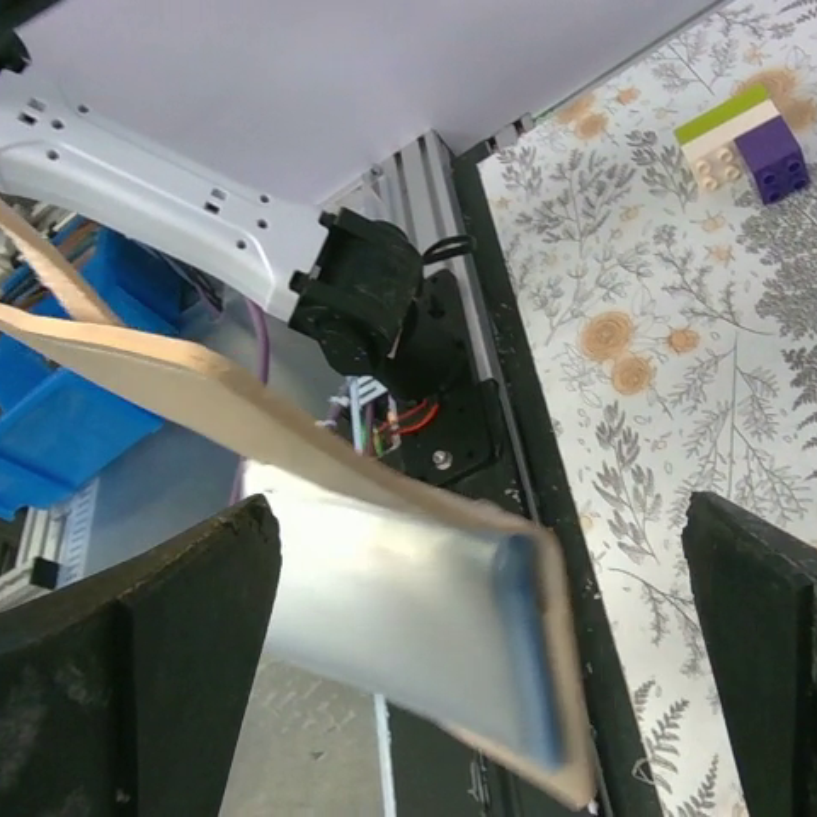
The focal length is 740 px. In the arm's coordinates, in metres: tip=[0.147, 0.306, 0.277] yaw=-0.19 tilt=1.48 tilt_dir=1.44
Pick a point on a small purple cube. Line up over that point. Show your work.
Small purple cube: at (766, 145)
Going straight down, the gripper lands at: (783, 729)
Offset right in the picture ≈ 0.071 m, after correcting for the viewing angle (in raw pixels, the point is left of the landing spot)
Offset up in the picture ≈ 0.337 m
Picture right, in the arm's axes = (cos(yaw), sin(yaw)) = (cos(-0.19), sin(-0.19)) = (0.982, -0.189)
Picture up, in the arm's axes = (-sin(yaw), cos(yaw)) = (0.189, 0.982)
Move = offset right * picture right + offset up * picture up = 0.071 * (0.982, -0.189) + 0.337 * (0.189, 0.982) = (0.133, 0.318) m
Target = tip + move = (0.147, 0.306) + (0.133, 0.318) = (0.280, 0.624) m
Distance to move = sqrt(0.133^2 + 0.318^2) = 0.345 m
Lined up to begin with (within 0.02 m)? 0.345 >= 0.02, so no
